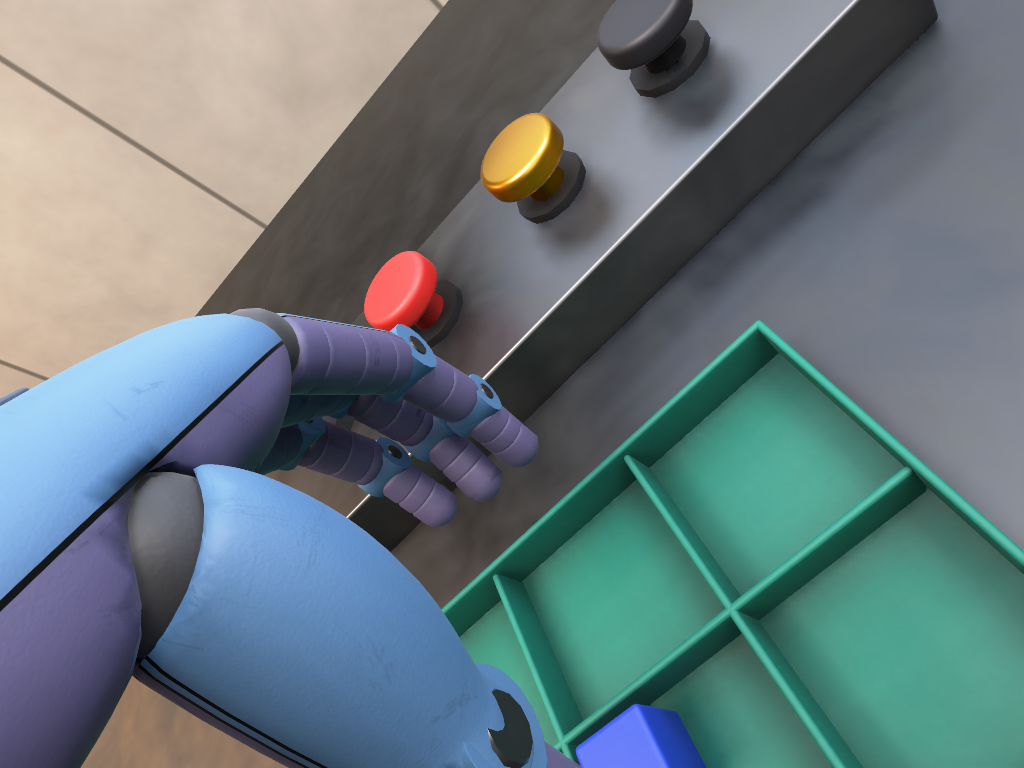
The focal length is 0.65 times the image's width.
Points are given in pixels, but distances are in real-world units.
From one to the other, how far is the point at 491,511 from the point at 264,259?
1.546 ft

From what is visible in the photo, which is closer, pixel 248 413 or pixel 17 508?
pixel 17 508

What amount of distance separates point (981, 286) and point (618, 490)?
14.7cm

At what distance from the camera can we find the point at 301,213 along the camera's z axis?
2.212ft

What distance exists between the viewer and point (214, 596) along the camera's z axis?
0.08 metres

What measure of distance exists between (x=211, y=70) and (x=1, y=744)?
4.897 feet

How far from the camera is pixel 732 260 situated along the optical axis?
30.0 cm

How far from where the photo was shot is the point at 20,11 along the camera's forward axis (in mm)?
1148

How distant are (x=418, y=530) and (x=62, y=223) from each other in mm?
1387

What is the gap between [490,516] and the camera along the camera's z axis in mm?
331

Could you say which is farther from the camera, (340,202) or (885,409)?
(340,202)

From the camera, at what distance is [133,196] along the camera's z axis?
138.6cm

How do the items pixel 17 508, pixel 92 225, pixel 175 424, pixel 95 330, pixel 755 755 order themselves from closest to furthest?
1. pixel 17 508
2. pixel 175 424
3. pixel 755 755
4. pixel 92 225
5. pixel 95 330

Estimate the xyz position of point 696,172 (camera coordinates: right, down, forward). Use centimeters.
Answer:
(7.8, -8.9, 28.5)

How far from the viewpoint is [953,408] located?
0.22m

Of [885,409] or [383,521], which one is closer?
[885,409]

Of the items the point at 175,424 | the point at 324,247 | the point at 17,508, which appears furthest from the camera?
the point at 324,247

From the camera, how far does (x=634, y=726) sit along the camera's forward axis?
20.9 cm

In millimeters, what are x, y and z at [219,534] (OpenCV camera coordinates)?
(-34, 18, 80)

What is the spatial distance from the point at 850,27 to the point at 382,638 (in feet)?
0.96

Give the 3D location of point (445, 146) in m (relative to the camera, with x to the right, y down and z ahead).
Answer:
(-0.052, -0.186, 0.529)

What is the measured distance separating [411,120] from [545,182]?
316 millimetres

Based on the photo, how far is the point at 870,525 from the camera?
0.685 ft
